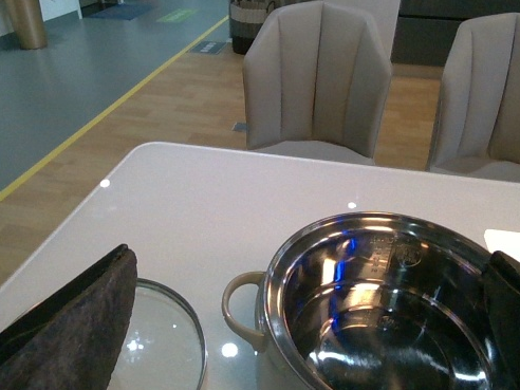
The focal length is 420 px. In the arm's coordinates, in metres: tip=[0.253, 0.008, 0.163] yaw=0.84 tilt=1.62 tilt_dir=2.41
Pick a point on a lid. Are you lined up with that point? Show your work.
Lid: at (160, 356)
Spot straight below the gripper: below the picture
Gap right in the picture ~ -0.117 m
Gap up in the picture ~ 0.239 m
Picture right, in the arm's axes = (cos(yaw), sin(yaw)) = (cos(0.84), sin(0.84)) = (0.667, 0.745)
Picture up, in the arm's axes = (-sin(yaw), cos(yaw)) = (-0.745, 0.667)
Move = gap right * picture right + gap up * picture up = -0.117 * (0.667, 0.745) + 0.239 * (-0.745, 0.667) = (-0.256, 0.072) m
New position = tip + move = (0.253, 0.008) + (-0.256, 0.072) = (-0.003, 0.080) m
Distance to move = sqrt((-0.256)**2 + 0.072**2) = 0.266 m
Lined up (within 0.02 m)? 0.266 >= 0.02, so no
